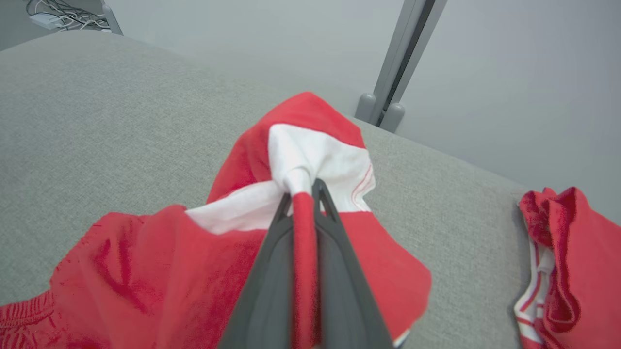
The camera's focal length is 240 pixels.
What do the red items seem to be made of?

Soft fabric

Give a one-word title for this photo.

Laundry

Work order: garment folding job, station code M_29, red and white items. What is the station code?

The station code is M_29.

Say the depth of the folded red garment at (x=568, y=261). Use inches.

6.6

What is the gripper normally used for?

Grasping and moving things

